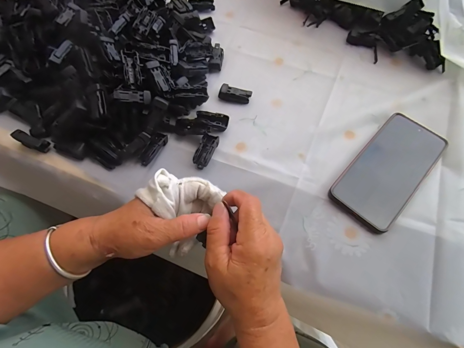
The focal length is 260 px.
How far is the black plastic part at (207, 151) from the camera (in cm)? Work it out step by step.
Edges: (212, 135), (197, 168)
Actual span across the line of sight ≈ 4.8 cm
Span in pixels = √((212 - 197)² + (168 - 135)²) = 36 px
Depth = focal length · actual span / span in pixels = 260 · 4.8 / 36 = 34.7 cm
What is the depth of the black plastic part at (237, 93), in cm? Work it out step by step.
Edges: (219, 90), (249, 99)
Actual span across the line of sight ≈ 4.7 cm
Span in pixels = √((249 - 219)² + (99 - 90)²) = 31 px
Depth = focal length · actual span / span in pixels = 260 · 4.7 / 31 = 39.4 cm
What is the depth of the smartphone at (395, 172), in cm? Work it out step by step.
Edges: (421, 124), (353, 216)
Actual span across the line of sight ≈ 14.5 cm
Span in pixels = √((421 - 353)² + (216 - 124)²) = 114 px
Depth = focal length · actual span / span in pixels = 260 · 14.5 / 114 = 33.1 cm
